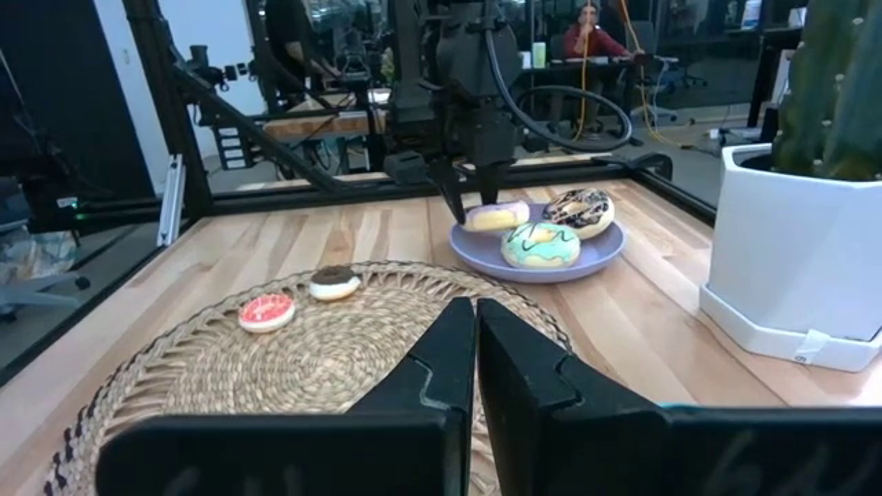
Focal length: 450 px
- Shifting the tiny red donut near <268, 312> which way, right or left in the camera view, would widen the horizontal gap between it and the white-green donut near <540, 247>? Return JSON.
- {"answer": "left"}
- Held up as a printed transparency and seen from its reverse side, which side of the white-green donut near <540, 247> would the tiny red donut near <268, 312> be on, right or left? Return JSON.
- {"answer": "right"}
